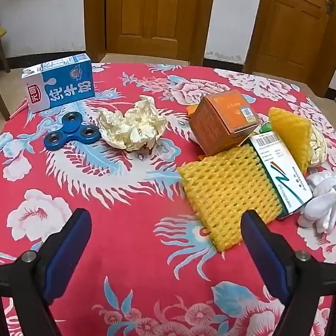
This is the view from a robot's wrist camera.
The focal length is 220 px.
I need to know which is nearer the camera, the blue fidget spinner near column 73, row 133 or the orange box near column 223, row 122.
the orange box
How wide does the orange box near column 223, row 122 measure? Give it in millimeters.
64 mm
How far is the white knotted cloth near column 326, row 198 from the white-and-green box near column 282, row 173? Give it in millimeters.
55 mm
